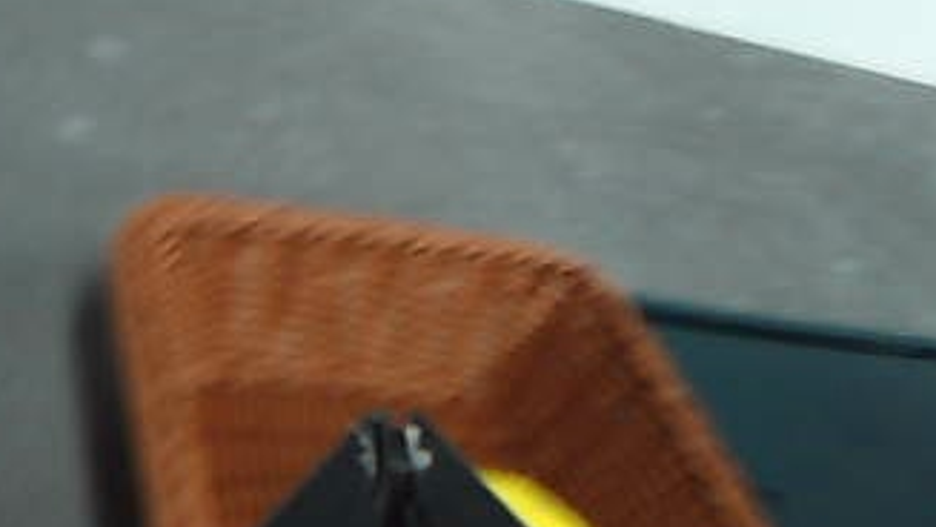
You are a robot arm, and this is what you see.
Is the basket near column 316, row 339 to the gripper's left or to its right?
Left
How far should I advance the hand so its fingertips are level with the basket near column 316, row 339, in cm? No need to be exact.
30 cm
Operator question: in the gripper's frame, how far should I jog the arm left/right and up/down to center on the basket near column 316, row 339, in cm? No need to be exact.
Left 3 cm; down 14 cm
